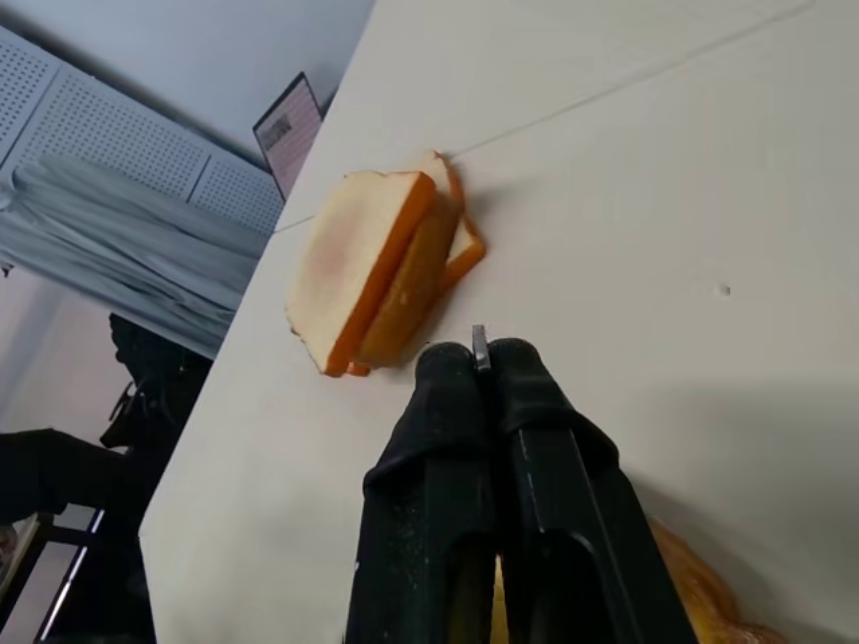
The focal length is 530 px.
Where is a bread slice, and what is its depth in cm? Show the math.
Position in the image: (365, 224)
Edges: (305, 342), (397, 173)
Size in pixels = √((397 - 305)² + (342 - 173)²) = 192 px
True size ≈ 10.2 cm
Depth = focal length · true size / size in pixels = 530 · 10.2 / 192 = 28.2 cm
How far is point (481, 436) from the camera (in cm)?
6.5
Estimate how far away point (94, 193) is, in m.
1.201
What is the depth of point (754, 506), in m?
0.120
